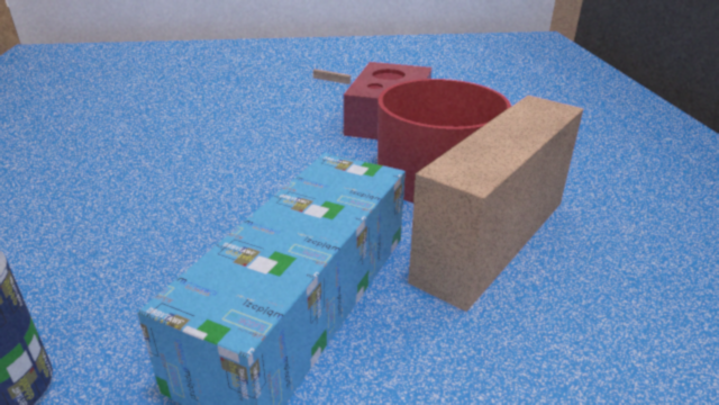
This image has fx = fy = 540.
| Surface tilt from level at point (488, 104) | 90 degrees |
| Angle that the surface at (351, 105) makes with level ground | 90 degrees |
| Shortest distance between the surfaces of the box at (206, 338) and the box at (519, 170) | 0.030 meters |
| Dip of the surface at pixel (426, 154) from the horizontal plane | 89 degrees |
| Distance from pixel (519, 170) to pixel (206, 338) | 0.276 meters |
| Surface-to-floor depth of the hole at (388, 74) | 0.007 meters |
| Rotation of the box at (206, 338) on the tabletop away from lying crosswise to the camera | 64 degrees |
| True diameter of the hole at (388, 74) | 0.049 meters |
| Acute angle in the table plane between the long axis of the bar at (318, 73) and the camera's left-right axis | 26 degrees |
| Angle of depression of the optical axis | 32 degrees |
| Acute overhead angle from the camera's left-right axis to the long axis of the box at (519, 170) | 52 degrees |
